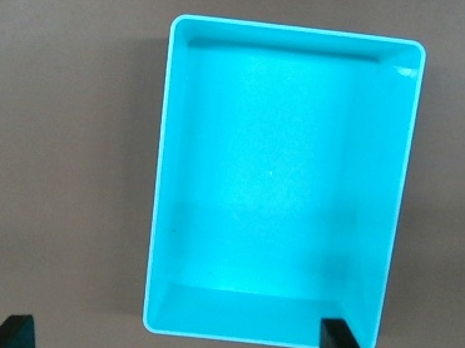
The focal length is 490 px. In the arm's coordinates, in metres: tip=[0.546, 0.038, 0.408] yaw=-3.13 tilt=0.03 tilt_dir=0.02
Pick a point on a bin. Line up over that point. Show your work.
Bin: pixel (163, 227)
Spot straight below the gripper: (211, 163)
Gap right in the image ≈ -0.052 m
Gap up in the image ≈ -0.061 m
Image right, in the arm's axes = (cos(yaw), sin(yaw)) = (cos(-3.13), sin(-3.13)) = (-1.000, -0.012)
Image up, in the arm's axes = (-sin(yaw), cos(yaw)) = (0.012, -1.000)
Move = gap right × image right + gap up × image up = -0.052 × (-1.000, -0.012) + (-0.061) × (0.012, -1.000) = (0.051, 0.062) m
Target = tip + move = (0.546, 0.038) + (0.051, 0.062) = (0.597, 0.100) m
Distance to move = √(0.051² + 0.062²) = 0.080 m
Lined up before moving (within 0.02 m)? 0.080 ≥ 0.02, so no
